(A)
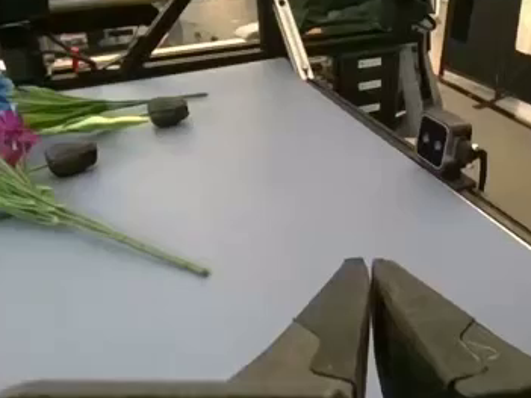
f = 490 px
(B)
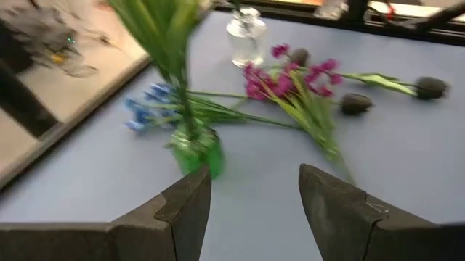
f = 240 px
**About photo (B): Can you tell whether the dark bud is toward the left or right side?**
right

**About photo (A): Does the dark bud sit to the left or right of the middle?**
left

